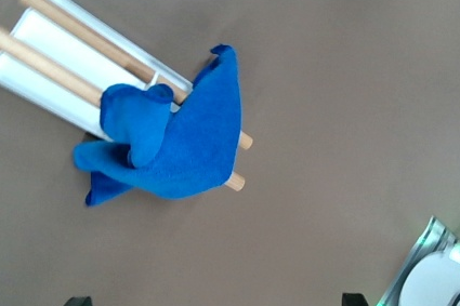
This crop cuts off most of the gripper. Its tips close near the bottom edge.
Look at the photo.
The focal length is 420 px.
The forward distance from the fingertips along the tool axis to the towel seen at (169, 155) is 200 mm.
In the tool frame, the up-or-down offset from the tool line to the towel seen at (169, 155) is 35 mm up.
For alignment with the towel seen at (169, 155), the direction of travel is left.
